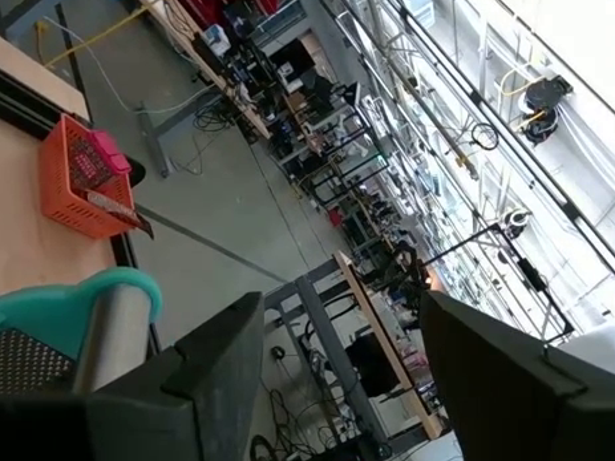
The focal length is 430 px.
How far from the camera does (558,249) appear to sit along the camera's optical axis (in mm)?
4556

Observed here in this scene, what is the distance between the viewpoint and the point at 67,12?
2982 mm

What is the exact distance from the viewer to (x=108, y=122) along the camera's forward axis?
2740 millimetres

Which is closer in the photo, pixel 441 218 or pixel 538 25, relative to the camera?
pixel 538 25

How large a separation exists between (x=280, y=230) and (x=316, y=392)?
8.320ft

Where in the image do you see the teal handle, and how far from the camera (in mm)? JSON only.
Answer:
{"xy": [47, 319], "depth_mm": 184}

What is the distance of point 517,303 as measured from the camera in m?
4.33

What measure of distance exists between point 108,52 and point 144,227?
3312 millimetres

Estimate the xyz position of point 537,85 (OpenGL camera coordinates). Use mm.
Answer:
(2021, 1274, -3809)

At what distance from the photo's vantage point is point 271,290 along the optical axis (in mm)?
3789

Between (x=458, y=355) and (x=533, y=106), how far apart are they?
14.817 ft

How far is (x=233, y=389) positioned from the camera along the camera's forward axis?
0.08 m

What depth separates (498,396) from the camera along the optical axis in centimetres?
7.2

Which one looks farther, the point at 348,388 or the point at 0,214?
the point at 348,388

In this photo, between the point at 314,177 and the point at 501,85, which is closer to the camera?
the point at 501,85

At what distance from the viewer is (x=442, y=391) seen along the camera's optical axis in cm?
9.3

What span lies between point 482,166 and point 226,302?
3486mm

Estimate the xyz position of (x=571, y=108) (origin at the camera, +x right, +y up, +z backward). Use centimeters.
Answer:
(229.5, 106.1, -375.9)
